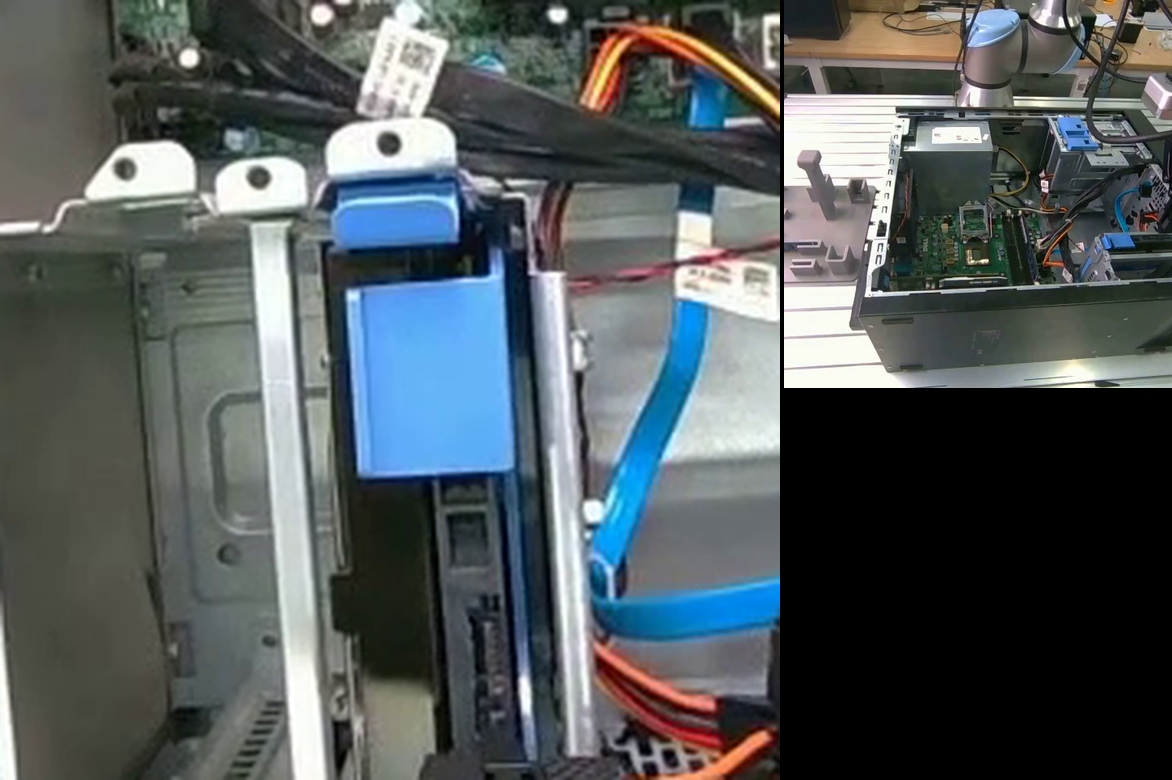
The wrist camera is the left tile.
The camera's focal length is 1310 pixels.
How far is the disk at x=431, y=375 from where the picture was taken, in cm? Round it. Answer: roughly 18 cm
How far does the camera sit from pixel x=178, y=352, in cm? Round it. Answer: roughly 34 cm
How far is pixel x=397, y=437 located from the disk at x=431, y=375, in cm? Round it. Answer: roughly 1 cm
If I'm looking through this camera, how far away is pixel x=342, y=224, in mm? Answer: roughly 170 mm
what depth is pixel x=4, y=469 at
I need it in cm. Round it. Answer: roughly 23 cm
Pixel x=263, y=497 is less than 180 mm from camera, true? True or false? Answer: false
